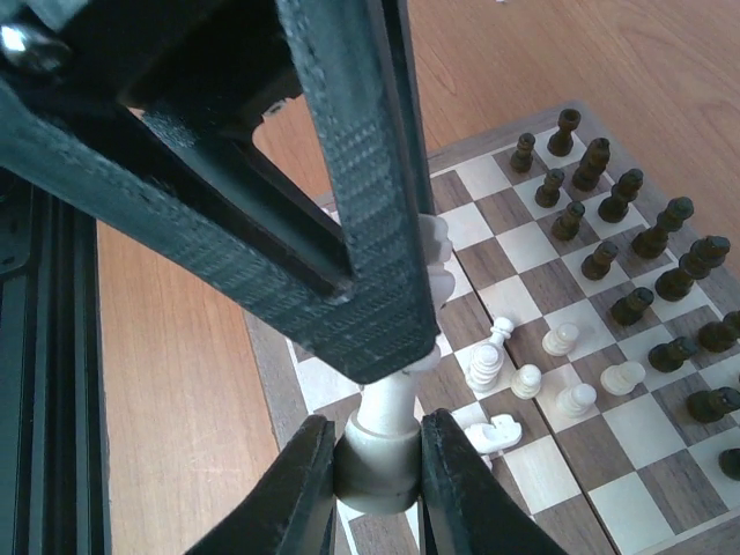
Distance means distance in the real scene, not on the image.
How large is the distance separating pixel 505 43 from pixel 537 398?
32.6 cm

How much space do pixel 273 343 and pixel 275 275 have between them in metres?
0.23

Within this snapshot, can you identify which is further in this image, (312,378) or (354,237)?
(312,378)

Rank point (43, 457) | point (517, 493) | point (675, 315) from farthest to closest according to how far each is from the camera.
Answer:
point (43, 457) > point (675, 315) > point (517, 493)

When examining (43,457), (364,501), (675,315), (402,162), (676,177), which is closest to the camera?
(402,162)

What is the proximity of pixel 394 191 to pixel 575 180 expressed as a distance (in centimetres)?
28.5

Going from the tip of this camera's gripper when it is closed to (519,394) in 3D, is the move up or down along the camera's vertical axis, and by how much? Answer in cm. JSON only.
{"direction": "down", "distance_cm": 3.1}

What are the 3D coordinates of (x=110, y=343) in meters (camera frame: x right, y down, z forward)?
(-0.189, 0.049, 0.327)

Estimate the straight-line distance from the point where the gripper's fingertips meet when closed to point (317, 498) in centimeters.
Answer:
3.4

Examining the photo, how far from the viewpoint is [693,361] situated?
0.25 m

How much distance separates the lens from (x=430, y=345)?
2.79 inches

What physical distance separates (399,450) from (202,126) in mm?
79

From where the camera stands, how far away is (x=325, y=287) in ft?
0.23

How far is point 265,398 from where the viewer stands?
0.889 feet

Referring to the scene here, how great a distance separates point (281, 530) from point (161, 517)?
0.28 meters

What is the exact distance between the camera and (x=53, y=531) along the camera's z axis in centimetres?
27.6

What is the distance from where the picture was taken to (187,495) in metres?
0.28

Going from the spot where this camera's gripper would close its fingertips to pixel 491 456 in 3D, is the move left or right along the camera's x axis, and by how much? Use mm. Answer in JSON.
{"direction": "right", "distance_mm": 64}

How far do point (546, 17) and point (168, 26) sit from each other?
456mm

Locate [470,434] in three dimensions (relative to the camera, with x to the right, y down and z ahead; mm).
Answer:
(52, 82, 235)

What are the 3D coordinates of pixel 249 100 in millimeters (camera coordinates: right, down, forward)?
(-27, -39, 99)

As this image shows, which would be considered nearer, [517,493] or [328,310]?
[328,310]

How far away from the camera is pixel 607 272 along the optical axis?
27.2 cm

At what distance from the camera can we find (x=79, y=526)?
10.87 inches

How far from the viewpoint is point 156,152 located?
67mm

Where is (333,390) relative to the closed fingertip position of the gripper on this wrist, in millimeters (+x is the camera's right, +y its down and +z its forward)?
(-23, 33, 172)

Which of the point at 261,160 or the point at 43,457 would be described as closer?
the point at 261,160
